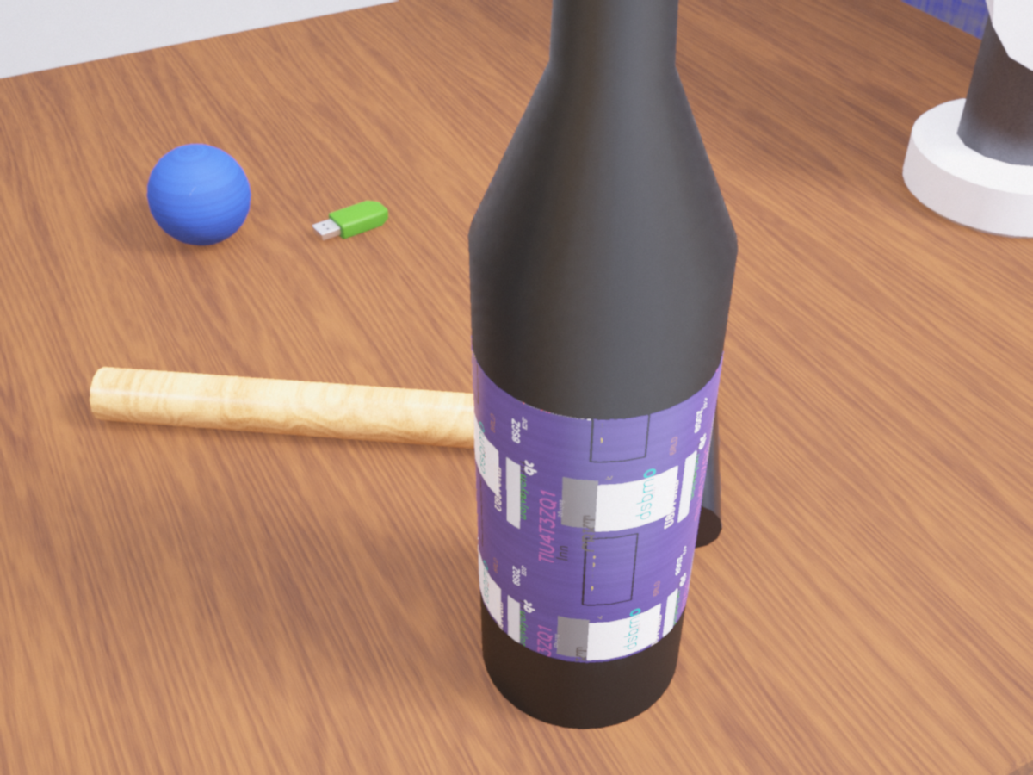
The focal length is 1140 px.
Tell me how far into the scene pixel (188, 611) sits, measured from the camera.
453 mm
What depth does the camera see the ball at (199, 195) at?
618 mm
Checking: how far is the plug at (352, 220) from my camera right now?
658 mm
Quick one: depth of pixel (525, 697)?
410 mm
